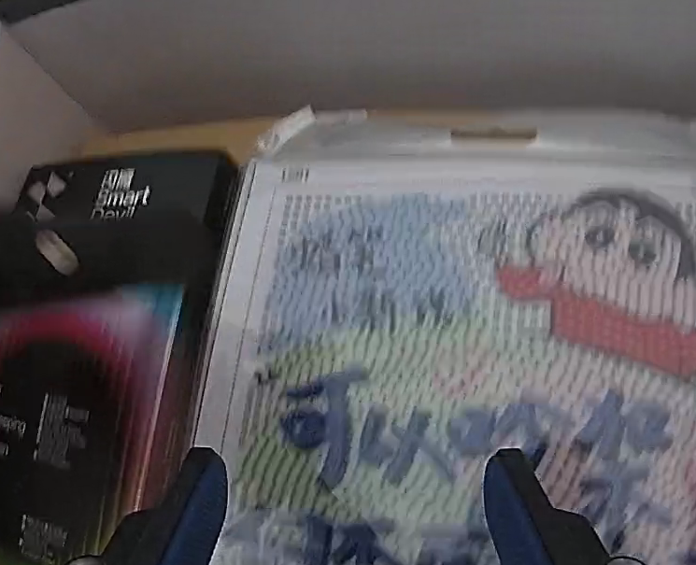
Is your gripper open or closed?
Open
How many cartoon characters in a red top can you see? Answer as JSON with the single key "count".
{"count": 1}
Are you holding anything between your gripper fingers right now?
No, nothing is held.
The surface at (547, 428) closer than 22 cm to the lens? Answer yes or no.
yes
